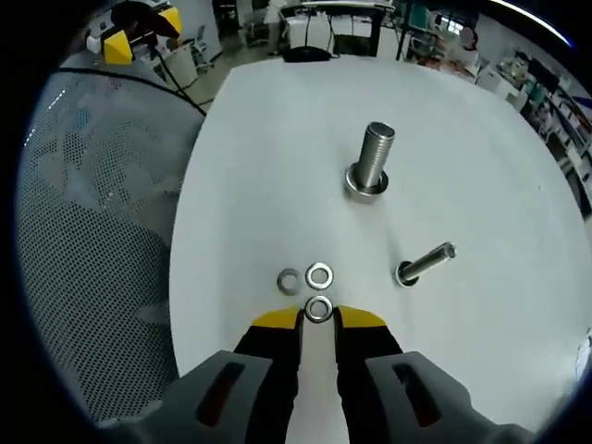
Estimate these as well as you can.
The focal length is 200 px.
Compare the thick threaded stud at 373,157 with the thin bolt at 427,263: which one is closer to the camera?
[1] the thick threaded stud
[2] the thin bolt
-> 2
What's the depth of point 188,314 in this frame?
[1] 5 cm
[2] 12 cm
[3] 4 cm
[4] 8 cm
-> 2
Range to point 305,382?
[1] 6 cm
[2] 26 cm
[3] 10 cm
[4] 16 cm
-> 3
What's the spatial distance between the thin bolt at 427,263 and point 188,314?
[1] 11 cm
[2] 17 cm
-> 2
Next, the distance between the thick threaded stud at 373,157 and point 421,165.
[1] 20 cm
[2] 10 cm
-> 2
How far is point 160,152 from point 165,230?
[1] 11 cm
[2] 6 cm
-> 1
